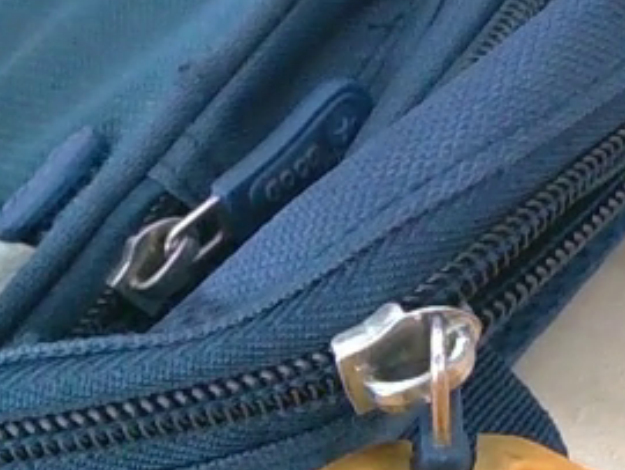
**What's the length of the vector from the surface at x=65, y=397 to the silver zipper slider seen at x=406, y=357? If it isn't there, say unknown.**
0.033 m

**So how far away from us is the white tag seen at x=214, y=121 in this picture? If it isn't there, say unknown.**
unknown

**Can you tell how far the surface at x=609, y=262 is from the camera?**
0.219 m

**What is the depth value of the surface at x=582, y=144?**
0.099 m

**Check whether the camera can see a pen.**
no

